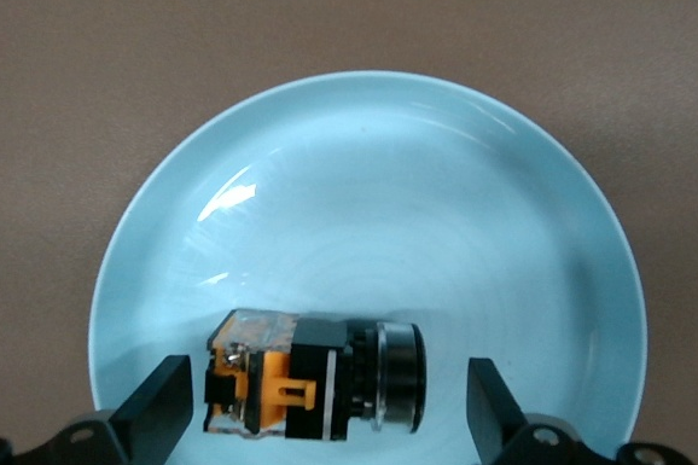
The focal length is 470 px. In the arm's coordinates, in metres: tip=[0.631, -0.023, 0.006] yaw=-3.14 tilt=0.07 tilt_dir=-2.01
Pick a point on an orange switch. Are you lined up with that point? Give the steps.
Orange switch: pixel (319, 395)
Where the gripper would land: (329, 383)
Error right in the image ≈ -0.002 m
Error up in the image ≈ 0.007 m (measured in the arm's xy plane; from this camera angle, the point appears below the landing spot)
Image right, in the arm's axes = (cos(yaw), sin(yaw)) = (cos(-3.14), sin(-3.14)) = (-1.000, -0.002)
Image up, in the arm's axes = (-sin(yaw), cos(yaw)) = (0.002, -1.000)
Move = error right × image right + error up × image up = -0.002 × (-1.000, -0.002) + 0.007 × (0.002, -1.000) = (0.002, -0.007) m
Target = tip + move = (0.631, -0.023) + (0.002, -0.007) = (0.633, -0.030) m
Length of the move = √(0.002² + (-0.007)²) = 0.007 m
Lined up (within 0.02 m)? 0.007 < 0.02, so yes
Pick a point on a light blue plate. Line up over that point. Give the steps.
Light blue plate: pixel (367, 214)
Where the gripper would land: (329, 383)
Error right in the image ≈ 0.014 m
Error up in the image ≈ 0.059 m
Image right, in the arm's axes = (cos(yaw), sin(yaw)) = (cos(-3.14), sin(-3.14)) = (-1.000, -0.002)
Image up, in the arm's axes = (-sin(yaw), cos(yaw)) = (0.002, -1.000)
Move = error right × image right + error up × image up = 0.014 × (-1.000, -0.002) + 0.059 × (0.002, -1.000) = (-0.014, -0.059) m
Target = tip + move = (0.631, -0.023) + (-0.014, -0.059) = (0.617, -0.082) m
Length of the move = √((-0.014)² + (-0.059)²) = 0.061 m
Already lined up (within 0.02 m)? 0.061 ≥ 0.02, so no
